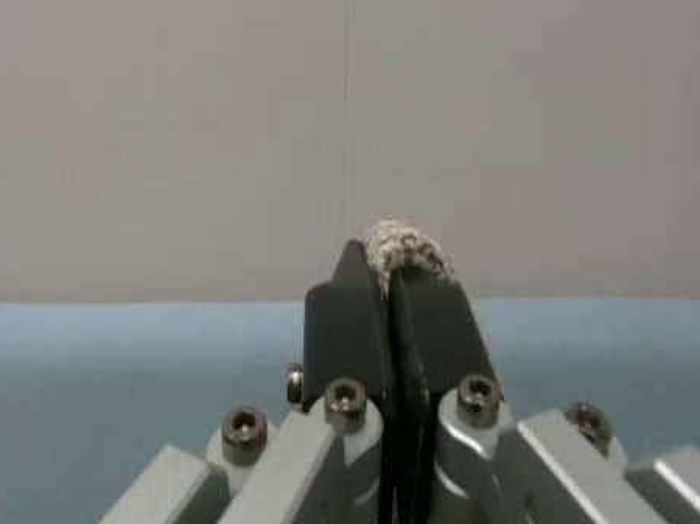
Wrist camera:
Query: At what distance from the camera does pixel (25, 498) appear?
Result: 0.56m.
Query: Pixel (375, 193): less than 0.3m from camera? True or false?
Result: False.
Query: Depth estimate for pixel (618, 372), please.
Result: 0.65m.
Query: Range to pixel (641, 279)?
Result: 0.80m.
Query: the depth at pixel (641, 314)?
Result: 0.69m.
Query: How far does the camera sit from pixel (87, 42)?
Result: 0.63m.
Query: From this vantage point, how far off is pixel (179, 251)?
Result: 0.69m.
